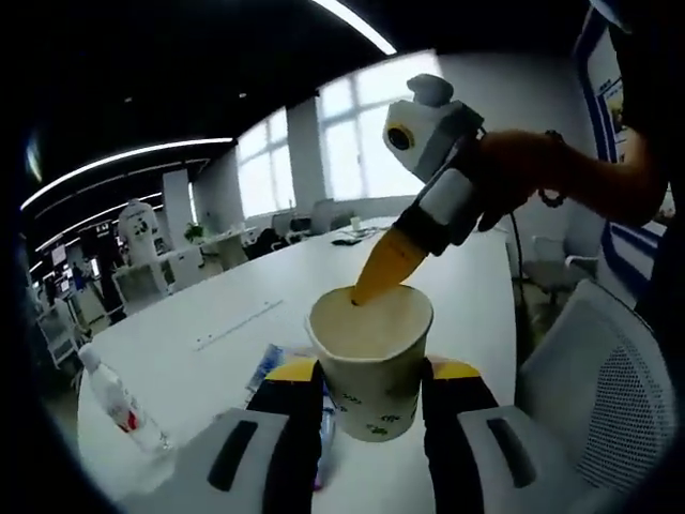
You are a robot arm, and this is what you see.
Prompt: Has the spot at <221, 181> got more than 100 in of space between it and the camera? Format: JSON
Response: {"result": true}

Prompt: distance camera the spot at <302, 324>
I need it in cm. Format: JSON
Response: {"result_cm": 47.2}

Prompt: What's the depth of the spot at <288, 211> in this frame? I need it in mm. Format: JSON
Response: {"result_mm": 3472}

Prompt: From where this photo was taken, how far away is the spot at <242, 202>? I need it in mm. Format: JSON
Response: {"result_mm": 4154}

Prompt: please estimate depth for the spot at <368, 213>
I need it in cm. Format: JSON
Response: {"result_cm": 272.2}

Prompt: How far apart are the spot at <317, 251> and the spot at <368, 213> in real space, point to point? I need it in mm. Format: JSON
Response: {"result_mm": 1725}

